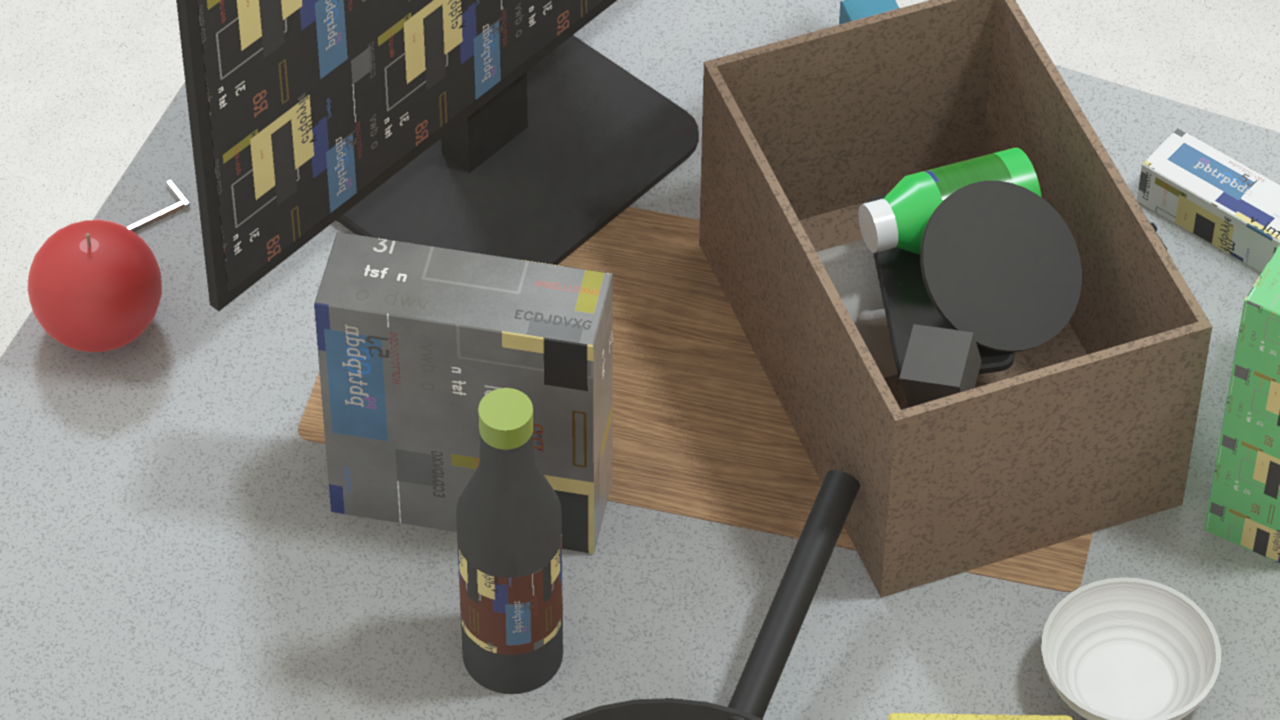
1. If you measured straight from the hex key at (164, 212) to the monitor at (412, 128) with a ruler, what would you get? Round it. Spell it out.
nineteen centimetres
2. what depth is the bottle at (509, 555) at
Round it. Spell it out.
two hundred forty-four centimetres
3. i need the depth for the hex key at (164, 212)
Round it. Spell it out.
two hundred seventy-seven centimetres
